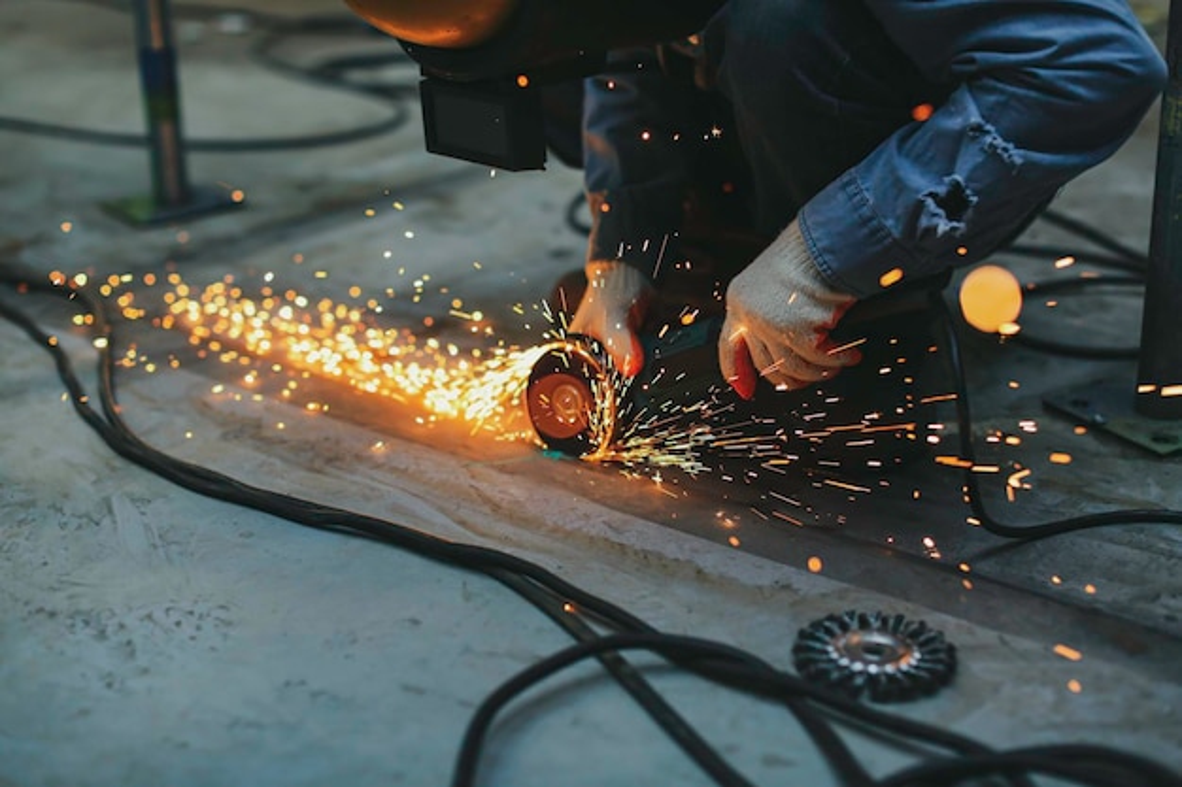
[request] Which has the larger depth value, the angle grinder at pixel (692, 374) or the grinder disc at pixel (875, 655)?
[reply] angle grinder
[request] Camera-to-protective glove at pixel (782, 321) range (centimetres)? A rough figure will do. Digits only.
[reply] 142
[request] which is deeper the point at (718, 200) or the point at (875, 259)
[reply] point at (718, 200)
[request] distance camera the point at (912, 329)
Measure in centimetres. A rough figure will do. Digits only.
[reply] 151
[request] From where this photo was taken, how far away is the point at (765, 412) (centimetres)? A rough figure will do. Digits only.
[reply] 153
